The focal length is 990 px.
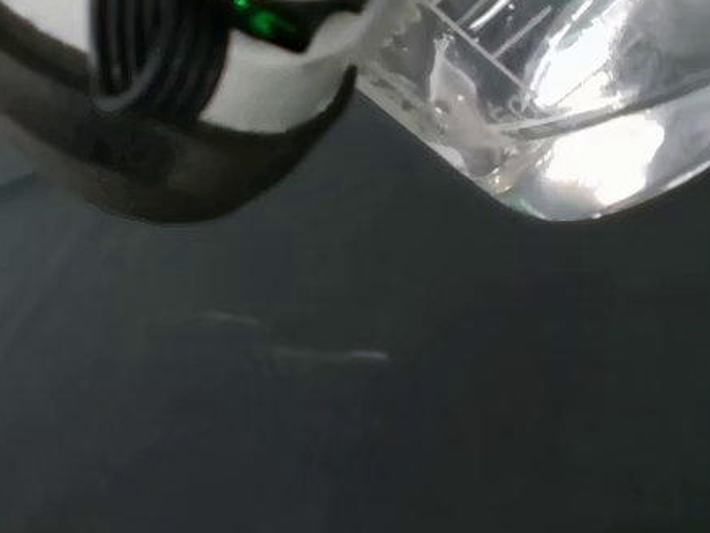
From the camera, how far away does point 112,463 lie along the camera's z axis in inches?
15.68

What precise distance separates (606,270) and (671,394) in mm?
63

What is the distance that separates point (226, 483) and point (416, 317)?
9.3 centimetres

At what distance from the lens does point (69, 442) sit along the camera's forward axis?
1.393 ft

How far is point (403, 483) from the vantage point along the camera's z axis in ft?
1.03

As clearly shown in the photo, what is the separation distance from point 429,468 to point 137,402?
0.16 meters

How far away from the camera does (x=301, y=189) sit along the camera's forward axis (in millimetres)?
498

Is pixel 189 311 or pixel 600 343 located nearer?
pixel 600 343

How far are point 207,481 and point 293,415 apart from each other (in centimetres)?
3.9

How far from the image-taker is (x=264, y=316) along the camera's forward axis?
427 mm

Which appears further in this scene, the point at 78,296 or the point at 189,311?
the point at 78,296

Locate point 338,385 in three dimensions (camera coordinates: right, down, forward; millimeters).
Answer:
(-6, 44, 367)

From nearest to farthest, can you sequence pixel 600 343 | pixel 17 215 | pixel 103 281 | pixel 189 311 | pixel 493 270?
pixel 600 343 → pixel 493 270 → pixel 189 311 → pixel 103 281 → pixel 17 215

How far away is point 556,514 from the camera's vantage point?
28.0 cm

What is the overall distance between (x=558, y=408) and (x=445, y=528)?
51 mm

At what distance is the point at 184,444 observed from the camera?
15.14 inches

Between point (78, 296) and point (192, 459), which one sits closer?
point (192, 459)

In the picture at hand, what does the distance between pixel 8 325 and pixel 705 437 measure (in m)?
0.39

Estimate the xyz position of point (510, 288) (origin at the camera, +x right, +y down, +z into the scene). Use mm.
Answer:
(56, 8, 363)

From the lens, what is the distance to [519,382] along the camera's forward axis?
32.5 cm

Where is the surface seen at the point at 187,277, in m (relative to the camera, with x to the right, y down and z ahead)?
(-0.083, 0.005, 0.487)

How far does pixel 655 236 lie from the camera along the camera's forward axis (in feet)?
1.14

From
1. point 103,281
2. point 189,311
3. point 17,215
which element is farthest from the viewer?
point 17,215
